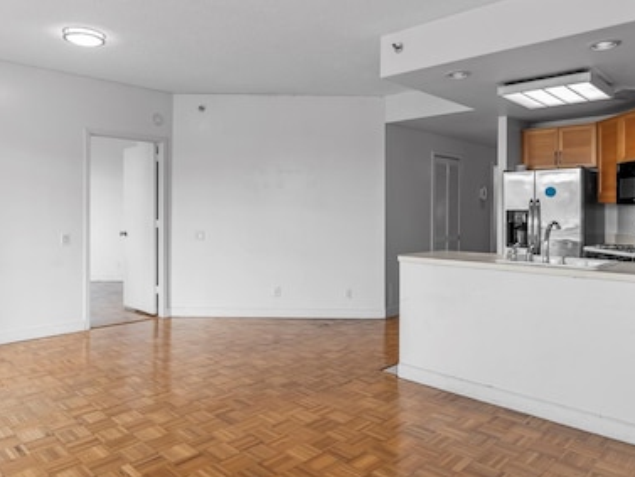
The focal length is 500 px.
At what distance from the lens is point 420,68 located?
3527mm

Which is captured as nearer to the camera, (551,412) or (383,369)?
(551,412)

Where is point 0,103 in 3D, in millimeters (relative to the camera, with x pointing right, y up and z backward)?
(-2885, 1239, -4633)

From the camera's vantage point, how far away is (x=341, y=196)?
585 cm

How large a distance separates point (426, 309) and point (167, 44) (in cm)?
293

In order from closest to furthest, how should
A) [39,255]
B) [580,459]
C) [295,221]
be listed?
1. [580,459]
2. [39,255]
3. [295,221]

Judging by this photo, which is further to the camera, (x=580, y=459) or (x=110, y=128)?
(x=110, y=128)

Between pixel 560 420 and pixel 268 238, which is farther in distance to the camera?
pixel 268 238

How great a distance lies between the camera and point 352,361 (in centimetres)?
423

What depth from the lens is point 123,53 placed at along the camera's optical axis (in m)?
4.31

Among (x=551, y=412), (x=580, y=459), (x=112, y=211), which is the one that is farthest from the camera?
(x=112, y=211)

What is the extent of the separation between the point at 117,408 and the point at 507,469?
7.58ft

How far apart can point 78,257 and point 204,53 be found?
2490 millimetres

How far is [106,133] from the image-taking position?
5366 millimetres

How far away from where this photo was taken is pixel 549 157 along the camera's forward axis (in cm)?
535

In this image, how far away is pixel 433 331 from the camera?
360 centimetres

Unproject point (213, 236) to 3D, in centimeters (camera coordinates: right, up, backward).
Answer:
(-121, 3, -591)

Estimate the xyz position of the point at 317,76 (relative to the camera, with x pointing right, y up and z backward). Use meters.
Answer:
(0.00, 1.62, -4.94)

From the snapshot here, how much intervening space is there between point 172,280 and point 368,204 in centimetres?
243

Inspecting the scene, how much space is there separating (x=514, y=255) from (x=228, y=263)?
135 inches

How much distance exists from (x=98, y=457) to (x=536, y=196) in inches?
173

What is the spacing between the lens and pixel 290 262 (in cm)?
589

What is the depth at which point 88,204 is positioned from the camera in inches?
208
